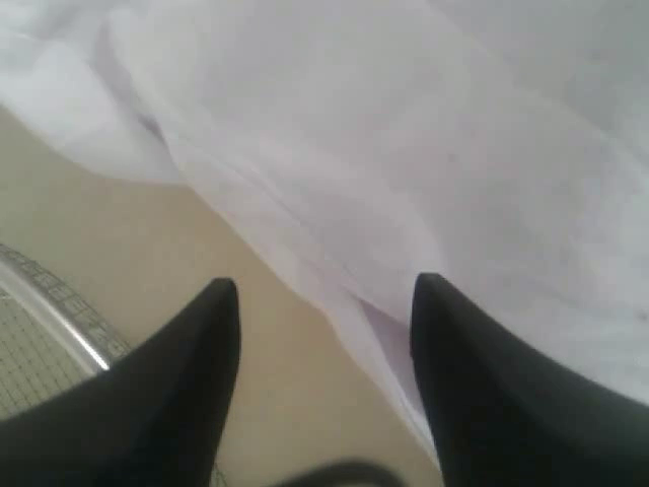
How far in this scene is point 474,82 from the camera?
0.560ft

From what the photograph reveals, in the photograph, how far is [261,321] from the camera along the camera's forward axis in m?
0.19

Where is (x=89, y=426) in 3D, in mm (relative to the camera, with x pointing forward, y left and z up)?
(61, 28, -25)

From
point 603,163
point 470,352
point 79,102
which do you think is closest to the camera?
point 470,352

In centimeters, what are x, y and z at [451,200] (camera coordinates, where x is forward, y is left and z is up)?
(17.5, -4.5, 0.7)

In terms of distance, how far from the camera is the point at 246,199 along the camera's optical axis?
189mm

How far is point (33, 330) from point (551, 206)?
0.21m

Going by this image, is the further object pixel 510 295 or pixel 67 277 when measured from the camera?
pixel 67 277

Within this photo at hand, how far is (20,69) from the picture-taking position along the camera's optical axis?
206mm

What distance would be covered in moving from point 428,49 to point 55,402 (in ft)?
0.50

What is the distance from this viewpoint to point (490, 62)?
169 mm

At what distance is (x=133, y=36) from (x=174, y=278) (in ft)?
0.31

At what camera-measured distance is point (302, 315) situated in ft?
0.62

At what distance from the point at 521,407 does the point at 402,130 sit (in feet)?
0.40

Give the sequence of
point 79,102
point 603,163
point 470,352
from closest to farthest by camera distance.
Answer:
point 470,352, point 603,163, point 79,102

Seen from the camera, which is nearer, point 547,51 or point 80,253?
point 547,51

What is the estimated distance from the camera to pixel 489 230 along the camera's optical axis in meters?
0.17

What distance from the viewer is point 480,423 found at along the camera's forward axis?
0.07m

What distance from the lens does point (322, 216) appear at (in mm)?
184

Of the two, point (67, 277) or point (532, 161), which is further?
point (67, 277)

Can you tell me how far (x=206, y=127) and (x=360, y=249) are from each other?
7.5cm

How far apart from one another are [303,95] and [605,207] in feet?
0.36

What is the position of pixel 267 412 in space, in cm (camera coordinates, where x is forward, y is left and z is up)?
(19.4, 2.1, -7.4)
